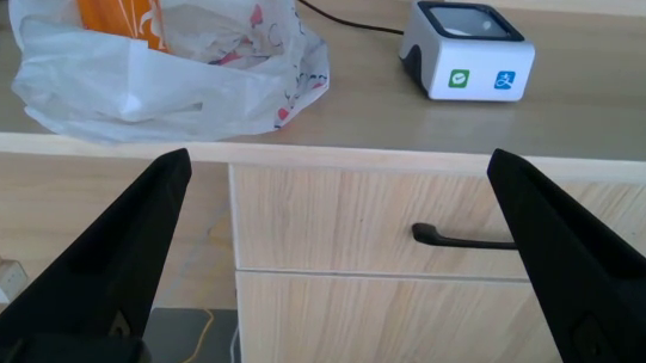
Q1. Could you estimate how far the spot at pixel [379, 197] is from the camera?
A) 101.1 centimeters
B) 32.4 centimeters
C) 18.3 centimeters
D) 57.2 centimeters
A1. B)

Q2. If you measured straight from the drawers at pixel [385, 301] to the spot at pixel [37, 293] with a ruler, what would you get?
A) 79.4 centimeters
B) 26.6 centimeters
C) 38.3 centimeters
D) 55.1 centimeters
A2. C)

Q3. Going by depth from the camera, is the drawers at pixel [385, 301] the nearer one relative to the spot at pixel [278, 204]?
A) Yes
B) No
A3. B)

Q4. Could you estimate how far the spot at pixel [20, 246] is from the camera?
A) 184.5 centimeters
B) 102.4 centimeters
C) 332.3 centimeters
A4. B)

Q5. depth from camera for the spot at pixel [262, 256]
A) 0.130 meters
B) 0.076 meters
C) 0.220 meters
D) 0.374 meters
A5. D)

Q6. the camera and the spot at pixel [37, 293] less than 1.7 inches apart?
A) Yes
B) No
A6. B)

